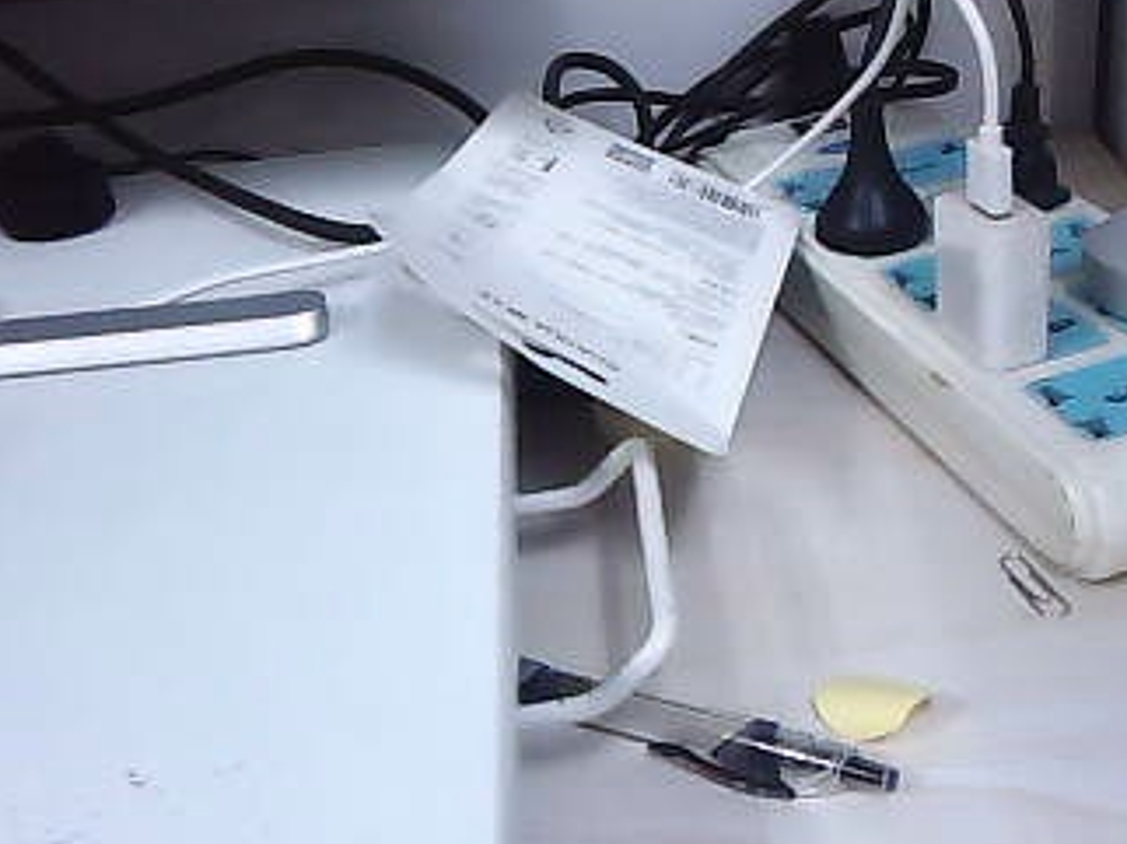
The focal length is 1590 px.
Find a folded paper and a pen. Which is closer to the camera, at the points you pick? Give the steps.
Folded paper: at (589, 260), depth ≈ 44.8 cm
Pen: at (733, 747), depth ≈ 36.0 cm
Comparison: 36.0 < 44.8
Closer to the camera: pen
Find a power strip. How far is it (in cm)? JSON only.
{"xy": [1083, 330], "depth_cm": 45.2}
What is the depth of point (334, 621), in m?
0.318
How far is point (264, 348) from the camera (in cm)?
42.7
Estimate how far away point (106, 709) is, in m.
0.300
